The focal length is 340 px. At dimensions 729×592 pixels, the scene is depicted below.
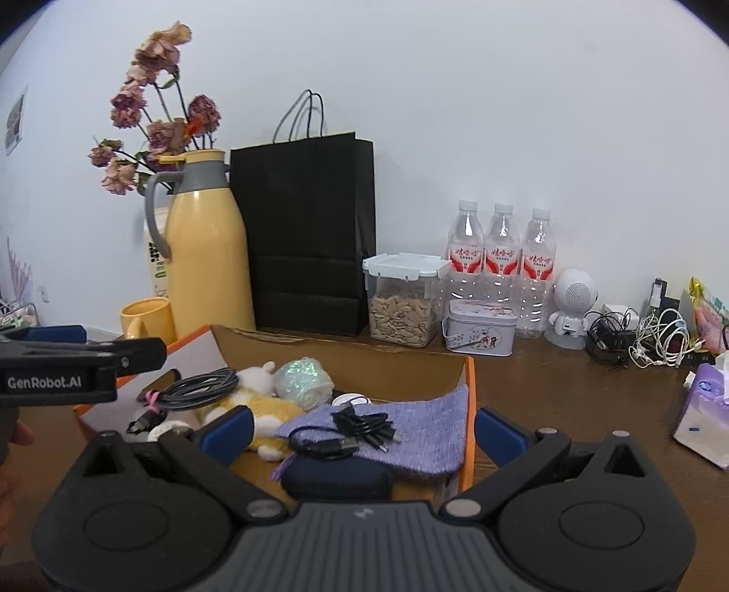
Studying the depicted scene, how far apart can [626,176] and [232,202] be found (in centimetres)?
68.5

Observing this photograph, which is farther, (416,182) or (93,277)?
(93,277)

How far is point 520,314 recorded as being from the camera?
1.782ft

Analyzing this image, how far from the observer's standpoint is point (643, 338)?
46.3 centimetres

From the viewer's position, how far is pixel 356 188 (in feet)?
1.574

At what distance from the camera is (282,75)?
52.8cm

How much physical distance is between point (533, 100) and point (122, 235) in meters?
1.080

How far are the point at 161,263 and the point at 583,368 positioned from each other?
76.0 centimetres

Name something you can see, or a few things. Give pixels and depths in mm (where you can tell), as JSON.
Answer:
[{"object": "small black cable", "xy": [356, 428]}, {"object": "tin", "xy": [481, 330], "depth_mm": 485}, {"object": "dark blue case", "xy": [337, 478], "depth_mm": 199}, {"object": "purple knitted cloth", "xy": [424, 424], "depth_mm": 241}, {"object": "white speaker", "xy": [572, 305], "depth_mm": 499}, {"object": "seed container", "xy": [403, 301], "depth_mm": 501}]

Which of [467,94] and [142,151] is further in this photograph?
[142,151]

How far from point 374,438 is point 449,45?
635 millimetres

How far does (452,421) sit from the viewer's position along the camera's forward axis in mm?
240

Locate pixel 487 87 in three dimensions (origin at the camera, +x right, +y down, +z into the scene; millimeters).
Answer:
(212, -422, 453)

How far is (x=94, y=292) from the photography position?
35.99 inches

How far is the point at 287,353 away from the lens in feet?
1.298

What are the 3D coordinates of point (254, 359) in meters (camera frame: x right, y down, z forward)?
(-0.140, 0.038, 0.413)

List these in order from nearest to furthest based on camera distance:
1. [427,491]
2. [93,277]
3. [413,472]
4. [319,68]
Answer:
[413,472] < [427,491] < [319,68] < [93,277]

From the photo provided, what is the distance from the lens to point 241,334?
0.405 m
